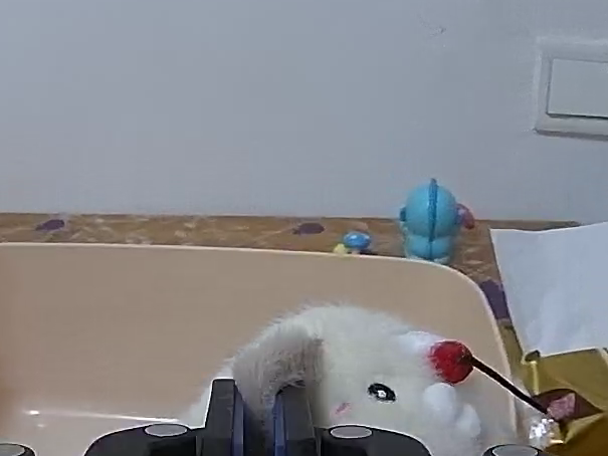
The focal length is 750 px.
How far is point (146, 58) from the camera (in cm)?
64.6
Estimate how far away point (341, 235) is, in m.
0.66
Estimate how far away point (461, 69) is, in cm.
61.9
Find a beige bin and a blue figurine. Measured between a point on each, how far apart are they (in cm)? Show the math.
Beige bin: at (50, 343), depth ≈ 42.1 cm
Blue figurine: at (429, 215), depth ≈ 57.3 cm
Difference across the image ≈ 26.4 cm
Depth difference = 57.3 - 42.1 = 15.2 cm
Straight-line distance = √(difference across the image² + depth difference²) = √(26.4² + 15.2²) = 30.5 cm
